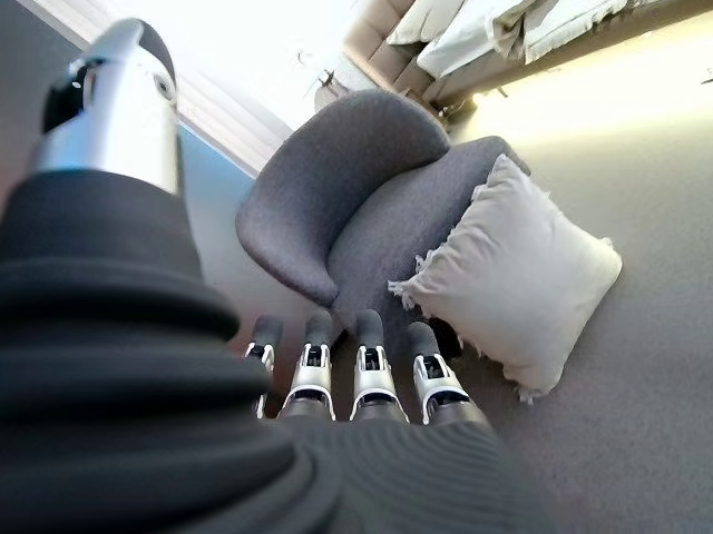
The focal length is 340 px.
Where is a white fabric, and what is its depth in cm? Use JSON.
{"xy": [518, 278], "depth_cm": 73.8}
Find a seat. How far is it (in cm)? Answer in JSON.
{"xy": [368, 188], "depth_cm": 139.5}
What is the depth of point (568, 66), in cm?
138.9
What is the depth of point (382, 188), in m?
1.32
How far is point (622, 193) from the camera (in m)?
0.99
